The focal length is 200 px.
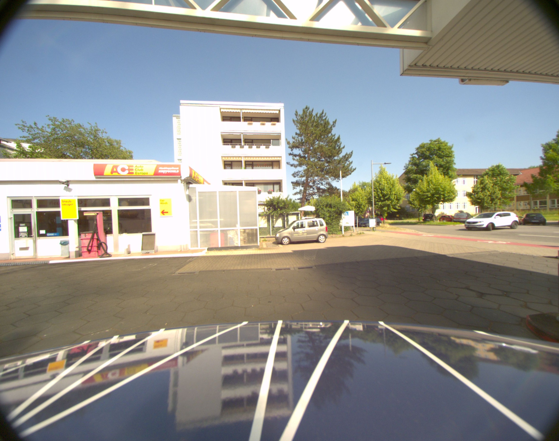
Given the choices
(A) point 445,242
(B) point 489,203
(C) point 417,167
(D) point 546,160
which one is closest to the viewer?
(A) point 445,242

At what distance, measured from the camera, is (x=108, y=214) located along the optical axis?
10.7m

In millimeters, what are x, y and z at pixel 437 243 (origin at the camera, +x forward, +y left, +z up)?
(11152, -8934, -1174)

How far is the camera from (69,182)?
8.96 meters

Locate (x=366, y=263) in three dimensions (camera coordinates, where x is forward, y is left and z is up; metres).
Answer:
(7.19, -3.13, -1.48)

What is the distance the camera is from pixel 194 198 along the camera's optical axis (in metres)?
10.3

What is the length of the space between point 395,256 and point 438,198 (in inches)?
1031

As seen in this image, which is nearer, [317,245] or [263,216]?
[317,245]

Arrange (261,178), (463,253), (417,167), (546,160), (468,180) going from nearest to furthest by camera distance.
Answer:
(463,253), (261,178), (546,160), (417,167), (468,180)

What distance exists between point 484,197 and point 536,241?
21.6m

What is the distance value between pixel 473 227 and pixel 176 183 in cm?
2520

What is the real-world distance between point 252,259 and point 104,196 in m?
7.72

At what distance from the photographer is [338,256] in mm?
8689

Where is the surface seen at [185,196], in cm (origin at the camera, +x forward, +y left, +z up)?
(1012, 490, 136)

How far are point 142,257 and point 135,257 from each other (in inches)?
16.7

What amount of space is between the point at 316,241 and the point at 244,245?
4.82 m

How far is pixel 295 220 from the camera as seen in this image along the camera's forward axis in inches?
613

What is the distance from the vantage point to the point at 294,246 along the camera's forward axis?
1270cm

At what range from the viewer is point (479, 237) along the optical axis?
1486cm

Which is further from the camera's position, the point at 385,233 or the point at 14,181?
the point at 385,233

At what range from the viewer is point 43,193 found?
897 cm

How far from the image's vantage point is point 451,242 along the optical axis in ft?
38.1

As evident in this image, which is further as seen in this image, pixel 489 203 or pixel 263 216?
pixel 489 203
